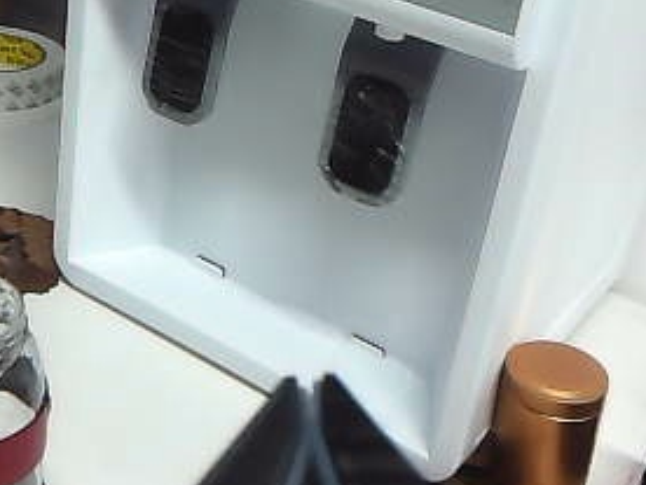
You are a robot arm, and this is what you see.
### Which is the far one, the spot at column 90, row 301 or the spot at column 478, row 153? Return JSON.
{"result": "spot at column 90, row 301"}

### Give me the range from the camera to the spot at column 312, row 188. Answer in cm. No need to be exact. Return JSON.
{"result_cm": 50}

### what's the real distance the spot at column 139, row 111 to the spot at column 90, row 301
Answer in cm. No need to be exact. Return JSON.
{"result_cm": 10}

### Less than 100 cm from the camera: is that where the spot at column 99, row 418 is? Return JSON.
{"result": true}

### Estimate the depth separation of the spot at column 139, row 111 relative to the spot at column 413, row 80. Answer in cm. No need to be exact. Return JSON.
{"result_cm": 10}

### camera to the spot at column 50, row 200 distance pls
Answer in cm. No need to be exact. Return JSON.
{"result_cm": 65}

### Can you measure the spot at column 312, row 188 to the spot at column 413, row 80, in cm? No need to be exact. Return JSON.
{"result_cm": 9}

